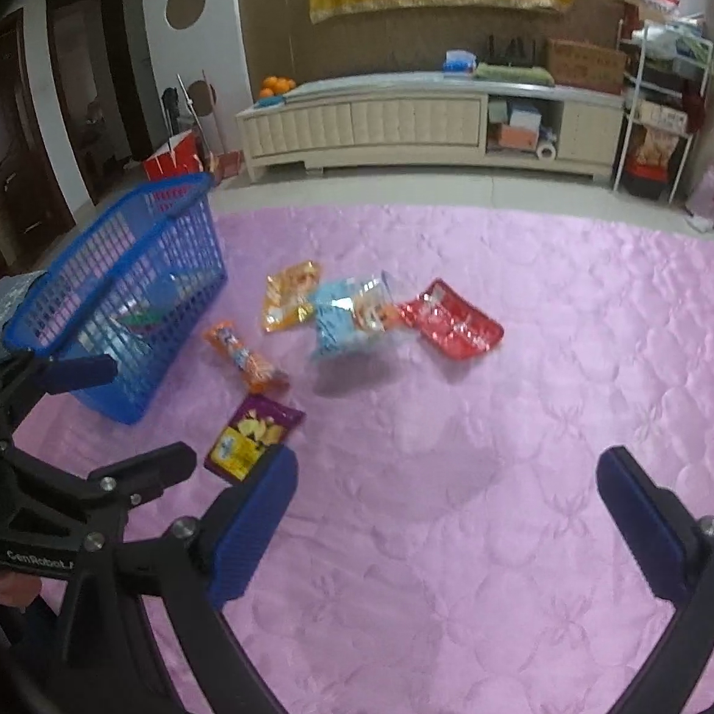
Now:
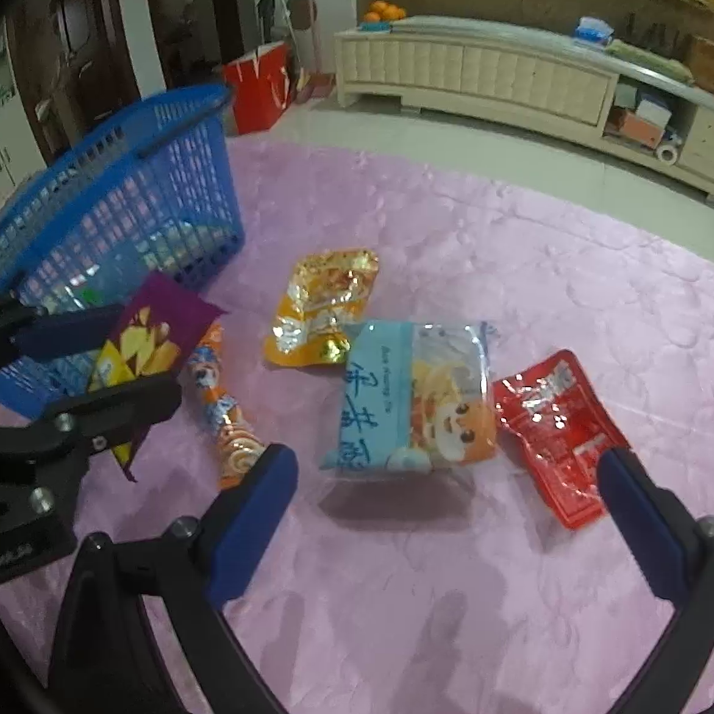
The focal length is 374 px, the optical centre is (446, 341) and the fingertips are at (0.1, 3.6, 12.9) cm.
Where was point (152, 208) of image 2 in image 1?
[158, 272]
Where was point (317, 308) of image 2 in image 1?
[289, 297]
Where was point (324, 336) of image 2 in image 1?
[296, 308]
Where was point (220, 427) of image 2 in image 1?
[246, 359]
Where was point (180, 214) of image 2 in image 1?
[180, 271]
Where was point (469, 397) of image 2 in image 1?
[381, 302]
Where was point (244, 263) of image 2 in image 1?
[231, 287]
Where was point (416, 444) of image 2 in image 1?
[357, 328]
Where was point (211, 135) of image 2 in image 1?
[201, 207]
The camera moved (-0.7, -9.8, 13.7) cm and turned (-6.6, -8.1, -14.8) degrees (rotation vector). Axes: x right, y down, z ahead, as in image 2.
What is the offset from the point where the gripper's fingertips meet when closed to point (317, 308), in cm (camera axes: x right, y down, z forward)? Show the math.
Same point in image 1: (289, 297)
Lens distortion: too large to triangulate
Estimated depth ≈ 22.4 cm
Right of the camera ≈ -8.1 cm
Down from the camera ≈ -2.1 cm
Offset = (right, down, depth) − fingertips = (-8.1, -2.1, 22.4) − (0.1, 3.6, 12.9) = (-8.2, -5.7, 9.5) cm
Would closing now pinch that exact spot? no
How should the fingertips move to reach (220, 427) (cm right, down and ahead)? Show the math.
Same point in image 1: (246, 359)
Lens distortion: too large to triangulate
Estimated depth ≈ 15.8 cm
Right of the camera ≈ -11.3 cm
Down from the camera ≈ 4.2 cm
Offset = (right, down, depth) − fingertips = (-11.3, 4.2, 15.8) − (0.1, 3.6, 12.9) = (-11.4, 0.6, 2.9) cm
Would closing now pinch that exact spot? no
